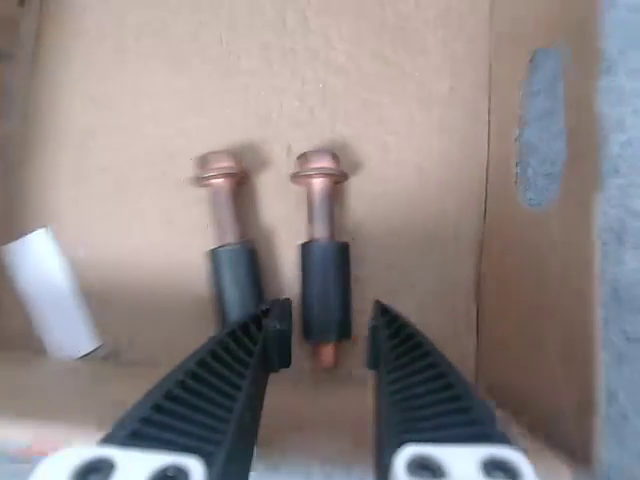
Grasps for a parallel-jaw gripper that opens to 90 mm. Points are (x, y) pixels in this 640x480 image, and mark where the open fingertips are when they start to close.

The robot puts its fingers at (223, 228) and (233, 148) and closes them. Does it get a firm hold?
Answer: No

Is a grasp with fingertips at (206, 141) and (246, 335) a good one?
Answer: Yes

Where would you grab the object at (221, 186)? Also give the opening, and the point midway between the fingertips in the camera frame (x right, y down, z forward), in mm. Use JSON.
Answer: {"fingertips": [[186, 242], [286, 227]], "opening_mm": 38, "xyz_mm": [-35, -2, 169]}

